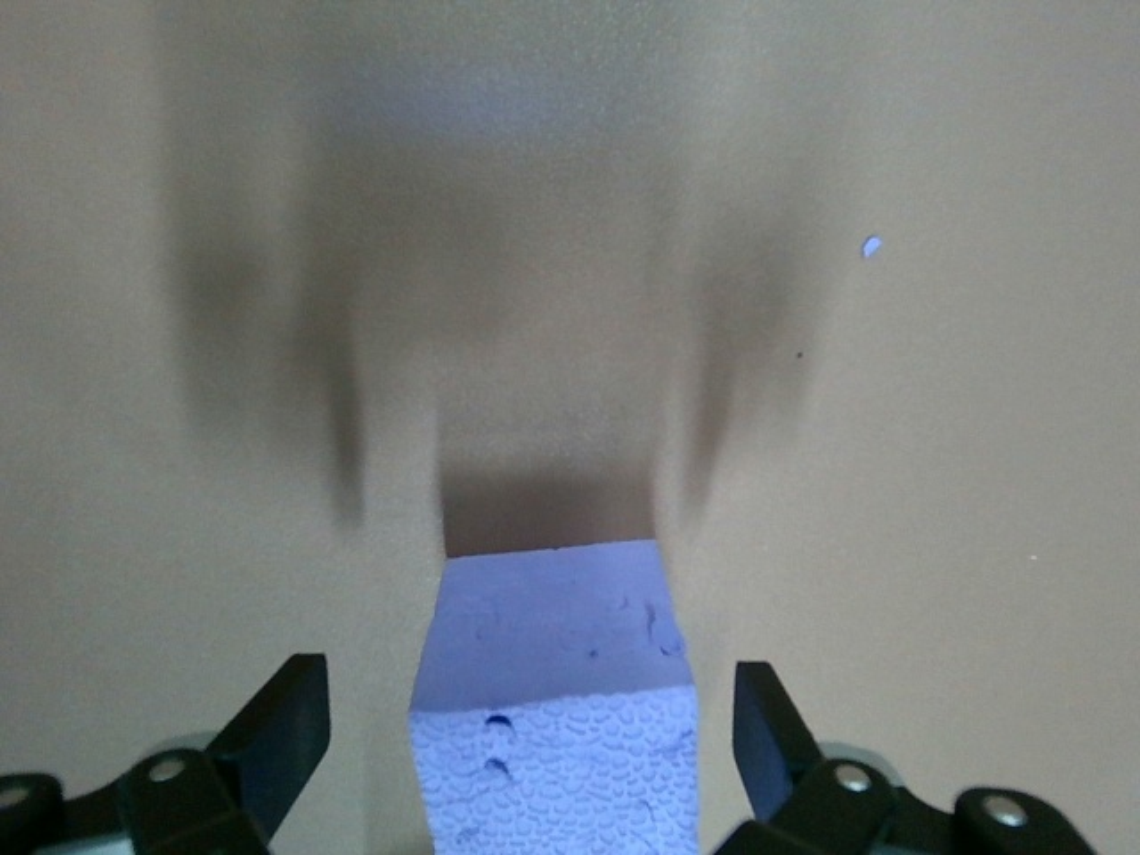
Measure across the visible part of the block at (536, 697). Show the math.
Physical size ≈ 5.5 cm
Endpoints: (414, 697), (695, 697)
Size in the image = 695 - 414 = 281 px
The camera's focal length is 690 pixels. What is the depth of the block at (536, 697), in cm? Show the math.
Depth = focal length · physical size / size in the image = 690 · 5.5 / 281 = 13.5 cm
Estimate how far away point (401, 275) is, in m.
0.165
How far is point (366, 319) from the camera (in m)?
0.169
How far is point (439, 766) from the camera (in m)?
0.134
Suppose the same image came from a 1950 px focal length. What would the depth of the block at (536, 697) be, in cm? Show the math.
Depth = focal length · physical size / size in the image = 1950 · 5.5 / 281 = 38.2 cm
